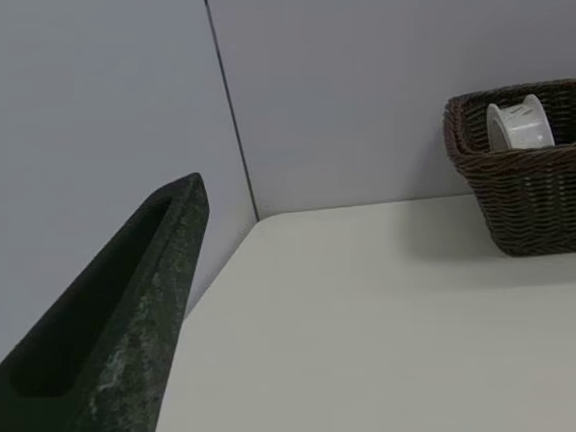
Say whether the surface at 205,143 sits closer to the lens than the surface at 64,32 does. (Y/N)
N.
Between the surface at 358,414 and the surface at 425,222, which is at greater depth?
surface at 425,222
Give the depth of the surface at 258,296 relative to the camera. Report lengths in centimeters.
55.3
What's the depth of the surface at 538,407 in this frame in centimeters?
34.0
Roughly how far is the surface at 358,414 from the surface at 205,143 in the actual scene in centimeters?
32.5
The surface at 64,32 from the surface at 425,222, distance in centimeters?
34.5
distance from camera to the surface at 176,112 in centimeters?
57.4
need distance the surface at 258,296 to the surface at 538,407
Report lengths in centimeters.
26.8
